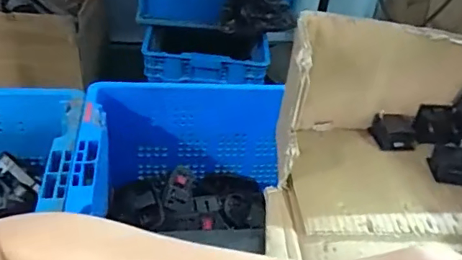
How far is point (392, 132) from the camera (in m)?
0.550
